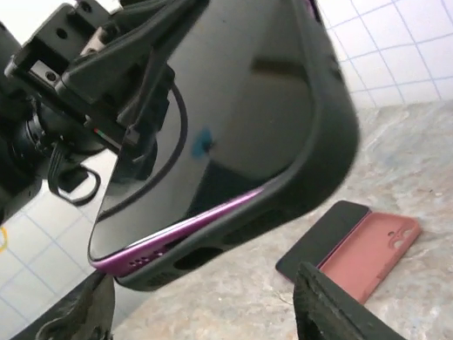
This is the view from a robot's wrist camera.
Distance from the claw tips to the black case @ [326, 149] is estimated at 2.3 inches.
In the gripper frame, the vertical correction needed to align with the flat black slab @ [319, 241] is 9.4 inches down.
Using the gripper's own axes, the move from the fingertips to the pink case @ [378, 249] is 8.1 inches to the right, 7.8 inches down and 9.6 inches forward.
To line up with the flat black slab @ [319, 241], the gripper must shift right.
